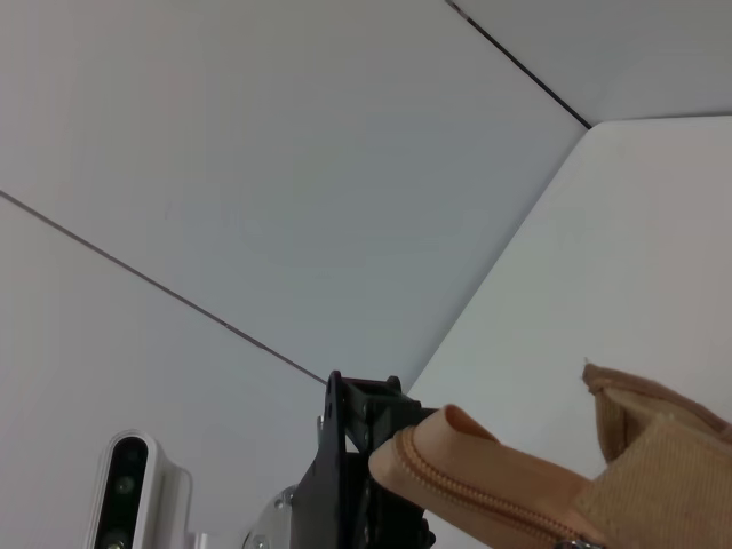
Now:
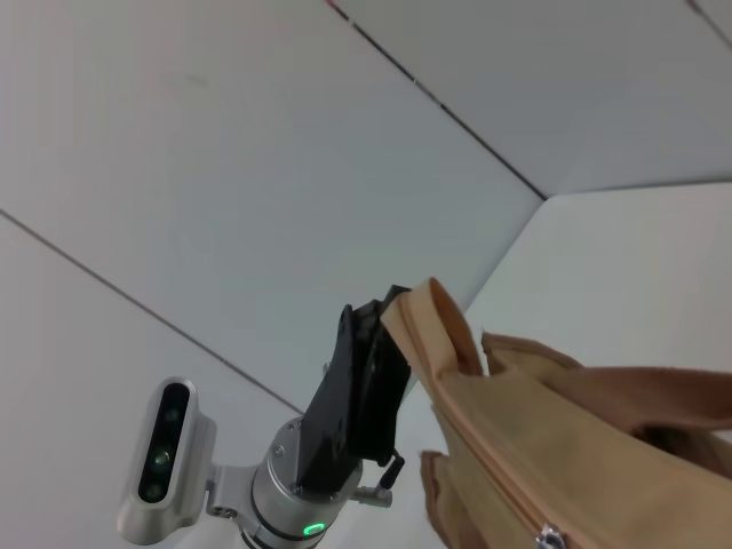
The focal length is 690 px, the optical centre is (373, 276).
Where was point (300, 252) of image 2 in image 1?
[307, 199]
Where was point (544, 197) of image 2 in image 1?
[589, 125]
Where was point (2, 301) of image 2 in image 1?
out of view
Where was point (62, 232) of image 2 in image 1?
[30, 187]
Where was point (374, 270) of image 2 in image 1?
[393, 217]
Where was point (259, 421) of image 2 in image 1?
[269, 389]
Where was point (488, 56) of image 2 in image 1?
out of view
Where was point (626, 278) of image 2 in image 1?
[702, 230]
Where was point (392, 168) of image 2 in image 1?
[412, 97]
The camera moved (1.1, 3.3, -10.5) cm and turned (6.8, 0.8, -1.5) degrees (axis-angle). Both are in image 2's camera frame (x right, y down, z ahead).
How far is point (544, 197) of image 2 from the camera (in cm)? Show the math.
Match in image 1: (589, 125)
Lens distortion: small
Without the rotation = (589, 125) rotated by (-6.8, -0.8, 1.5) degrees = (577, 215)
Shift in x = 577 - 544 = 33 px
Pixels from centre = 577 - 373 = 204 px
Depth = (focal length * move right - pixels from centre * move ahead) / shift = (690 * 1.1 - 204 * (-10.5)) / 33 = (759 - (-2142)) / 33 = 2901 / 33 = 87.9 cm
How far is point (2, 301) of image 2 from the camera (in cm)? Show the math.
Match in image 1: out of view, so can't triangulate
Depth by eye: about 73.5 cm
